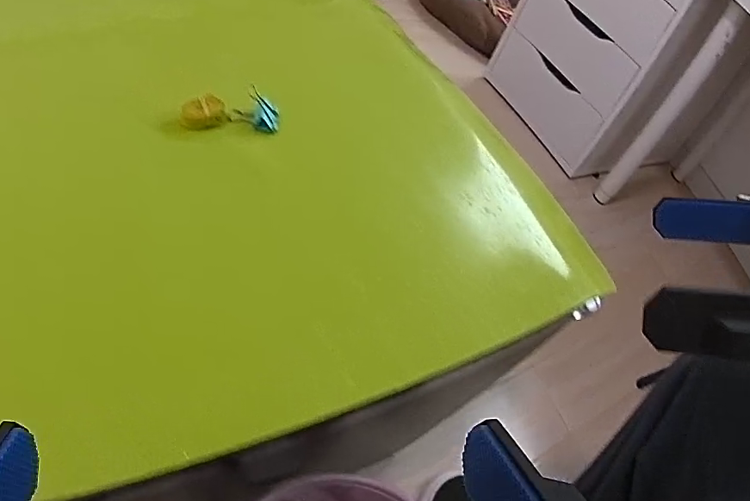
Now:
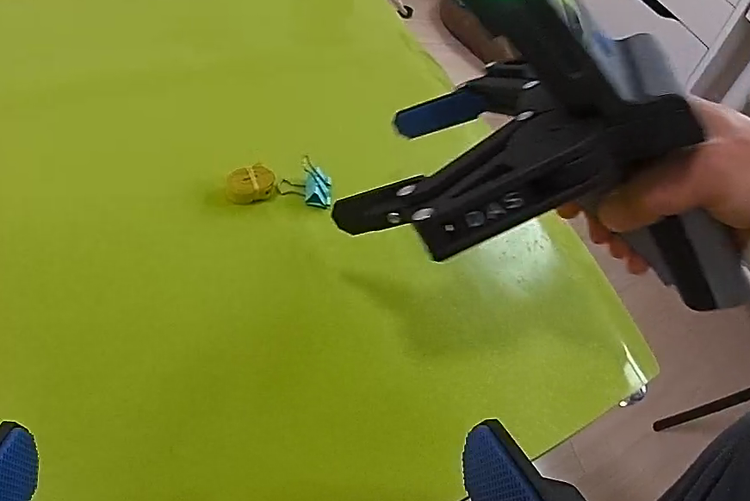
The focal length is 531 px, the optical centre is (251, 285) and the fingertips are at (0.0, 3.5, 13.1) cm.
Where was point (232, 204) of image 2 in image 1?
[186, 130]
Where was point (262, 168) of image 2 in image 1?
[213, 98]
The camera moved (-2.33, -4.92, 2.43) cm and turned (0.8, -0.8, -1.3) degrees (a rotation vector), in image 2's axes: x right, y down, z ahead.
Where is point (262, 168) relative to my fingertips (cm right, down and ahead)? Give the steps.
Same point in image 1: (213, 98)
Lens distortion: too large to triangulate
Estimated depth ≈ 31.9 cm
Right of the camera = (x − centre x) × depth ÷ focal length = (262 − 251) × 31.9 ÷ 531 = 0.7 cm
Down from the camera = (y − centre y) × depth ÷ focal length = (168 − 285) × 31.9 ÷ 531 = -7.0 cm
Offset = (right, down, depth) − fingertips = (0.7, -7.0, 31.9) − (0.0, 3.5, 13.1) = (0.7, -10.5, 18.8) cm
Would the fingertips close on that exact spot? no
